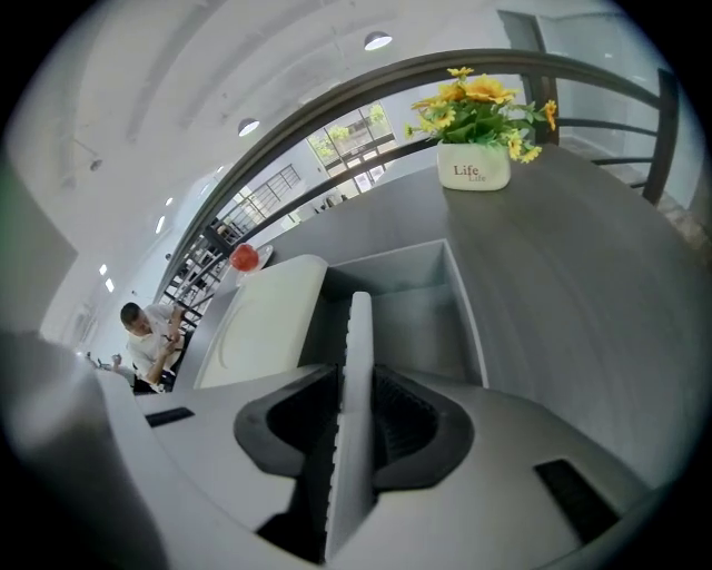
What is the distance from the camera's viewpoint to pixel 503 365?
104 mm

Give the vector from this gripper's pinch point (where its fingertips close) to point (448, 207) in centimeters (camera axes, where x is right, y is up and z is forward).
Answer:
(16.1, 18.0, 13.5)

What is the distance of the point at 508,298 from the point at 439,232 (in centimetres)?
13.0

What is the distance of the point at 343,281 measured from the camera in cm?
19.9

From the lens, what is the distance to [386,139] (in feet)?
19.383

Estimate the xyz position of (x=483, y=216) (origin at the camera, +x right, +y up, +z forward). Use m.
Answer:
(0.186, 0.100, 0.200)

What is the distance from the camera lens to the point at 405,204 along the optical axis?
0.302 m

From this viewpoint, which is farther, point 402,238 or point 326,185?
point 326,185

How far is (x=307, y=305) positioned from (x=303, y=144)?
887.7 cm

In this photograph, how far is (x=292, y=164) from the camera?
21.636 feet

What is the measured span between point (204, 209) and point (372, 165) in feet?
2.491

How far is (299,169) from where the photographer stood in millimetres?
6870

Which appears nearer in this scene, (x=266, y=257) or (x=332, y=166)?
(x=266, y=257)

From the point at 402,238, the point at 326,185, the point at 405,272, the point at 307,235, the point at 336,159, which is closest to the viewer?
the point at 405,272

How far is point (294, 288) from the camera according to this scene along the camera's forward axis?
0.178m

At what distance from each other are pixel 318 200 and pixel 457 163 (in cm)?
910.1

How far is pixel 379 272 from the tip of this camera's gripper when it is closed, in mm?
105

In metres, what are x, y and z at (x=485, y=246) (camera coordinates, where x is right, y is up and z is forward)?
(0.159, 0.047, 0.173)

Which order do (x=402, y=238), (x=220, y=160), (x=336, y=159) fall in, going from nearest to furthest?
(x=402, y=238), (x=220, y=160), (x=336, y=159)

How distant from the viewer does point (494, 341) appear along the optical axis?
0.119m

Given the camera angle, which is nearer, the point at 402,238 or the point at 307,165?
the point at 402,238

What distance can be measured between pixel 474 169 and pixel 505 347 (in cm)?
25.6

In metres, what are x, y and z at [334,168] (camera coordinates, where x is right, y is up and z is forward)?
(-0.956, 5.544, 7.067)

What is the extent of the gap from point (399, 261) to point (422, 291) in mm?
43

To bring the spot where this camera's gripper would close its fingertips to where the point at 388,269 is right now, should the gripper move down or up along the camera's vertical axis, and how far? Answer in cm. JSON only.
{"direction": "up", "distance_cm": 6.9}

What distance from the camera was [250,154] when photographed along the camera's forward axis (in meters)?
0.435

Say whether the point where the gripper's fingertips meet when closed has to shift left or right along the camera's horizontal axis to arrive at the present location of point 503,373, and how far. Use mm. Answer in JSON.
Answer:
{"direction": "right", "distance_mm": 127}
